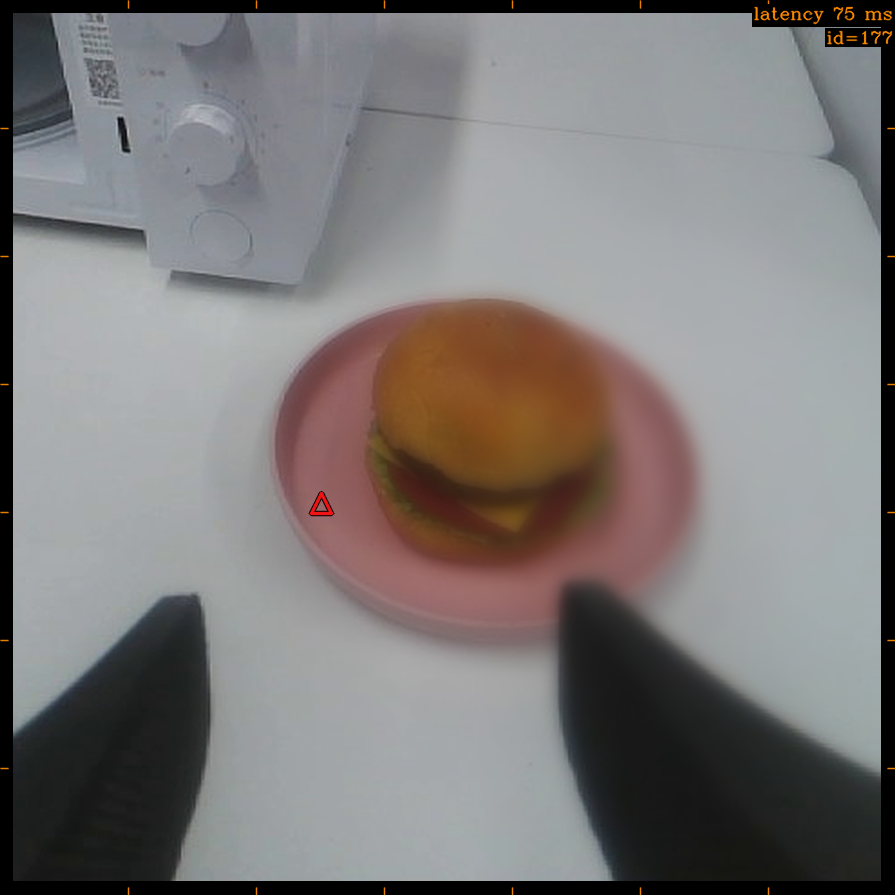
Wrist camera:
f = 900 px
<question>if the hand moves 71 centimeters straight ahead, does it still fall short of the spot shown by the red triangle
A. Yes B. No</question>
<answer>B. No</answer>
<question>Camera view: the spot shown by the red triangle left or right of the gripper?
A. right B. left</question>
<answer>B. left</answer>
